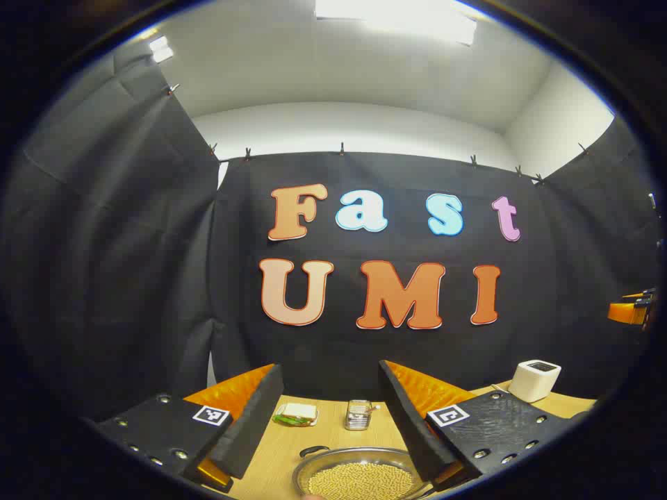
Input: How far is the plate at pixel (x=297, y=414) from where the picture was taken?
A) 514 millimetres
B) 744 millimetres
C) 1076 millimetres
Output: A
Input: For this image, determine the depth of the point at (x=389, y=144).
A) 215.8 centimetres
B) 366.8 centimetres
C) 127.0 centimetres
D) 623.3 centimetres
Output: C
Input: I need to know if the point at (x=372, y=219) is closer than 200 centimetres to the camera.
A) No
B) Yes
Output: B
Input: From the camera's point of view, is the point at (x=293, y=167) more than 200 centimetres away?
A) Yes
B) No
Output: B
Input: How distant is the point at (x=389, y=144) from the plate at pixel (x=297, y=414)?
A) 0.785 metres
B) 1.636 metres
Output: B
